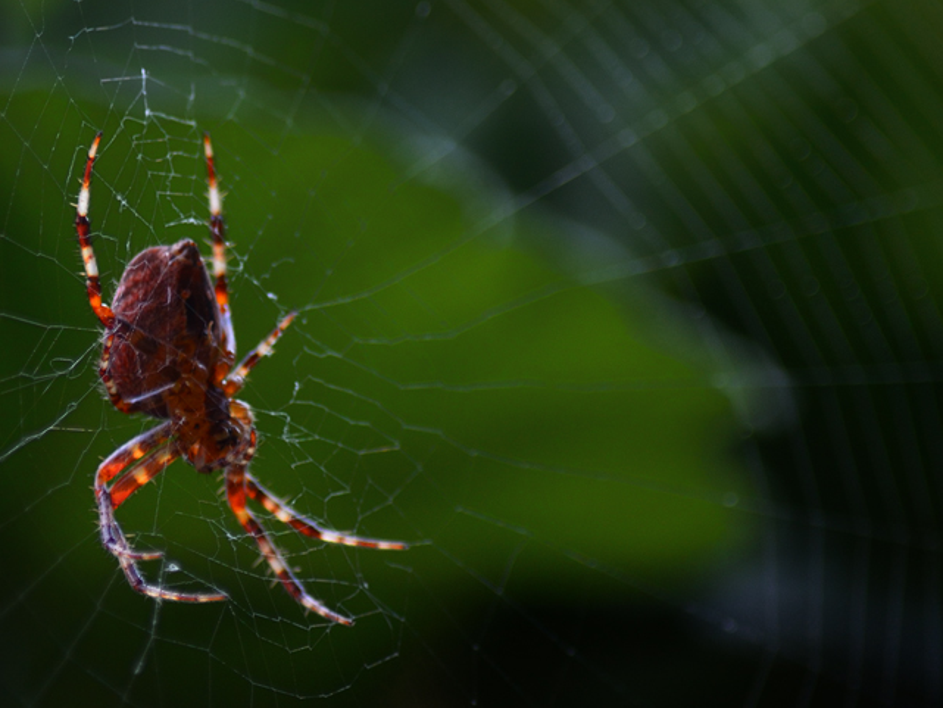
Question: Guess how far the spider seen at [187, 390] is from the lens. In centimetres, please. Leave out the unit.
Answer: 11.6

